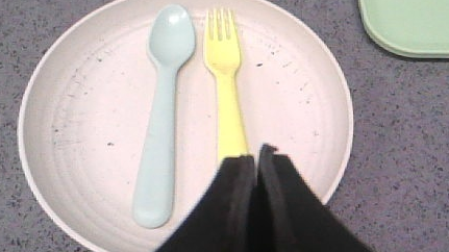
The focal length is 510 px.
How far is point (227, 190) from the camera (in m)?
0.101
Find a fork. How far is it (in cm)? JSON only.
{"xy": [220, 44], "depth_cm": 36.6}
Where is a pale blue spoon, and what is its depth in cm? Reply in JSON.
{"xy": [172, 42], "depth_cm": 36.1}
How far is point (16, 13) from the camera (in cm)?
37.7
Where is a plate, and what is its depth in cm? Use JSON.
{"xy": [91, 87], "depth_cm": 34.1}
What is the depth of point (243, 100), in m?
0.347
